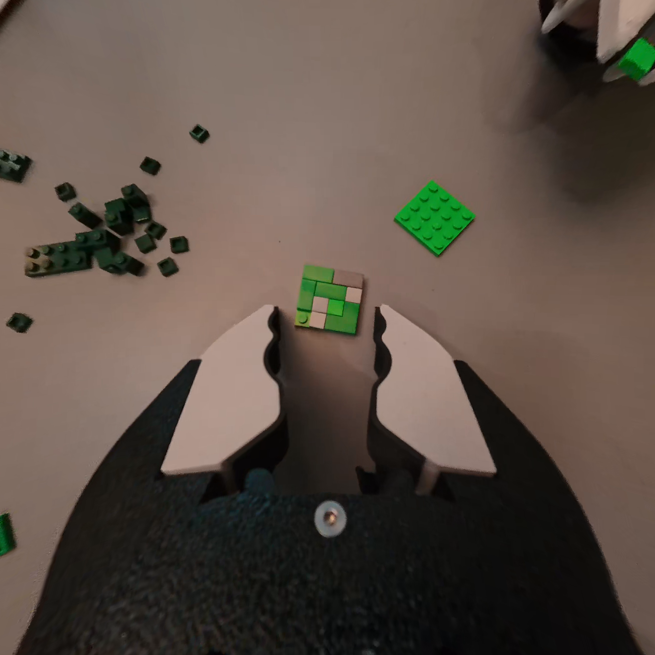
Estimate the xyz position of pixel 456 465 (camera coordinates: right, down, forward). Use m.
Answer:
(0.029, 0.031, 0.062)

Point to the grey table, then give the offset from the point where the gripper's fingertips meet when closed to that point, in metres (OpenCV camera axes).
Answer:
(319, 142), offset (-0.006, -0.102, 0.021)

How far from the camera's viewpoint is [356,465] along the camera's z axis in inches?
5.29

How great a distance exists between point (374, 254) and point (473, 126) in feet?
0.338

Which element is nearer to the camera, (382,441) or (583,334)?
(382,441)

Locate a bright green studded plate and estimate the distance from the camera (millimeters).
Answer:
(434, 218), 154 millimeters

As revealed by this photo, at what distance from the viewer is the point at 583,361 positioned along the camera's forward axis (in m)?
0.143

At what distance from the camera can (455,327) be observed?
0.479ft

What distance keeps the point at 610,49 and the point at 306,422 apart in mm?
174

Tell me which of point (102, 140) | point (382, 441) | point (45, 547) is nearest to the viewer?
point (382, 441)

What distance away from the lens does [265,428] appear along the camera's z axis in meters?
0.069

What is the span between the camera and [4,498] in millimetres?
131

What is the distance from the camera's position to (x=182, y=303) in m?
0.148

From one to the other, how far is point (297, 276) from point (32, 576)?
0.607 feet

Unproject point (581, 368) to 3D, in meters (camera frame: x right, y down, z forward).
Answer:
(0.131, 0.021, 0.142)

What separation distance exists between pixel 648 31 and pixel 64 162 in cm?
29.1

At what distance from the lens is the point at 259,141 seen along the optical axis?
6.48 inches

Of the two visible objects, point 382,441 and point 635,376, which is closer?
point 382,441

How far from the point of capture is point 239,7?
0.594 feet
